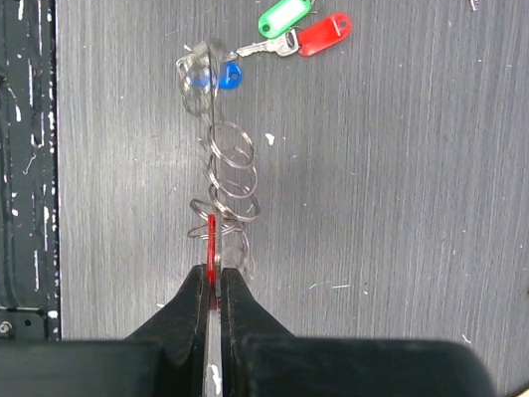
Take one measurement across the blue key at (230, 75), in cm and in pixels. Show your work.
Actual span ≈ 2.4 cm
Edges: (230, 61), (230, 90)
Span in pixels = 90 - 61 = 29 px
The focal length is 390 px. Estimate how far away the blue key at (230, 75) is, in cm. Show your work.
Distance = focal length · actual span / span in pixels = 390 · 2.4 / 29 = 32.3 cm
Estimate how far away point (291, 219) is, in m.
0.361
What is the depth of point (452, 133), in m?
0.351
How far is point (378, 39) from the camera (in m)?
0.339
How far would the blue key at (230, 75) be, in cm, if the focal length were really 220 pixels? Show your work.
Distance = focal length · actual span / span in pixels = 220 · 2.4 / 29 = 18.2 cm
